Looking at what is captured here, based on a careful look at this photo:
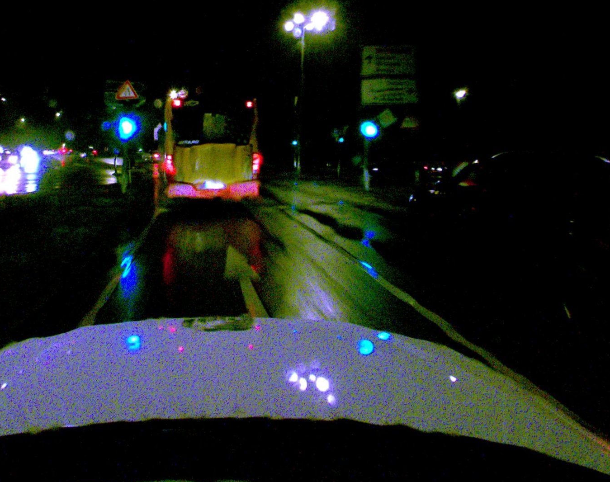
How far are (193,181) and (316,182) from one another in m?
11.5

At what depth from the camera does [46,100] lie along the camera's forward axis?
2874 centimetres

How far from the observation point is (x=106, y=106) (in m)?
14.6

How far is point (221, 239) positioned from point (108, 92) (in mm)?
7945

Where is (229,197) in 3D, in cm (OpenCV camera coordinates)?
(-188, -104, 1113)

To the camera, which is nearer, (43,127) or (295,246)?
(43,127)

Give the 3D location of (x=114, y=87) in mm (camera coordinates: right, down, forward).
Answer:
(-6836, -5390, 14460)

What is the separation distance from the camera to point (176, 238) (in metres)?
10.8

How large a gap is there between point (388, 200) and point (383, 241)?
6211mm

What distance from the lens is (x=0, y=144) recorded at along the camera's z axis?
532 centimetres

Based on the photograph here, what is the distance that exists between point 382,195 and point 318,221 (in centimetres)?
587

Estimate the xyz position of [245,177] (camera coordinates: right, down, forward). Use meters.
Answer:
(-1.48, -1.54, 11.14)

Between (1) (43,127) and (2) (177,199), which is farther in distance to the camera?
(2) (177,199)

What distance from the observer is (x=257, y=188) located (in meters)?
11.3

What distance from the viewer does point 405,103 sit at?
58.0ft

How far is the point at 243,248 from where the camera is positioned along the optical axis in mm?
11350

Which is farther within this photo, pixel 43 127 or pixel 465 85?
pixel 465 85

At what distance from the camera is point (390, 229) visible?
916 cm

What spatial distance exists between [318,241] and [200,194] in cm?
437

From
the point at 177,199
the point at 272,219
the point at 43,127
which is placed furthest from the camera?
the point at 177,199

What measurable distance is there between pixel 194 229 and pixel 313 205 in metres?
3.53

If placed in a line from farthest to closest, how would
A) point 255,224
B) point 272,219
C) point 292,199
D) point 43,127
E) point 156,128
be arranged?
point 156,128
point 292,199
point 255,224
point 272,219
point 43,127

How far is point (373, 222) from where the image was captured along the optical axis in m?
9.87
